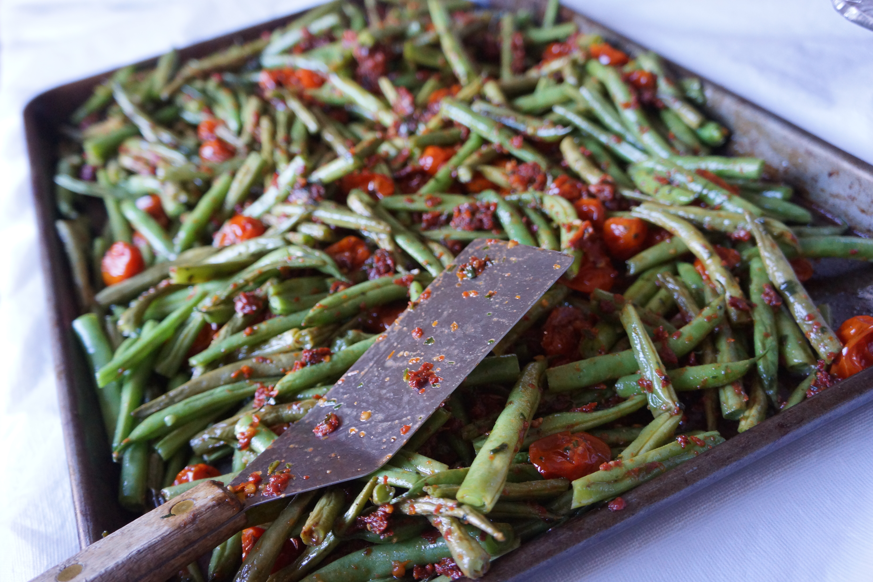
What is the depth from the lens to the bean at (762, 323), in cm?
29.3
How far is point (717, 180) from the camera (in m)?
0.348
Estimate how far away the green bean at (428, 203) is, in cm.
36.7
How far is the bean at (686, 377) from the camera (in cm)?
27.9
